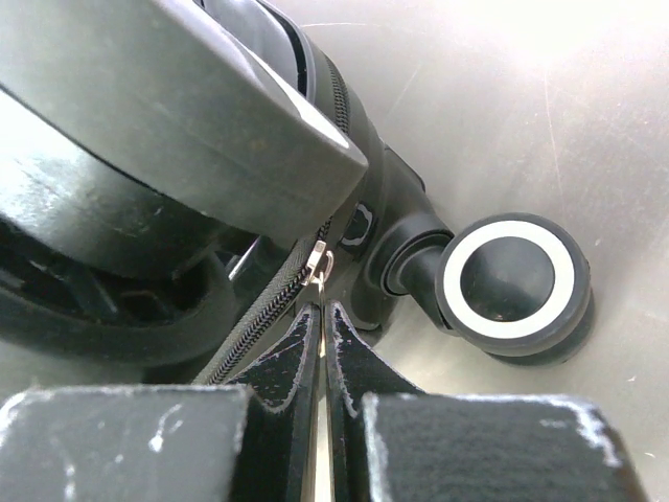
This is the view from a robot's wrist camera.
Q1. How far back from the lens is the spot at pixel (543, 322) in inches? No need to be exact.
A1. 6 inches

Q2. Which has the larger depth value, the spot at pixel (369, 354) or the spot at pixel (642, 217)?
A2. the spot at pixel (642, 217)

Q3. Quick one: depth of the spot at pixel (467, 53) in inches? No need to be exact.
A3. 10 inches

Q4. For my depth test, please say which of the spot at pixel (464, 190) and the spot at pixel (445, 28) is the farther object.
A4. the spot at pixel (445, 28)

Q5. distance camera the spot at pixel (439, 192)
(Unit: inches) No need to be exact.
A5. 9 inches

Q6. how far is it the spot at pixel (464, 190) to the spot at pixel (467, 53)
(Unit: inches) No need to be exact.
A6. 4 inches

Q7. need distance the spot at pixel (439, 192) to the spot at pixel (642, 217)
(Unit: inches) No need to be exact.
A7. 4 inches

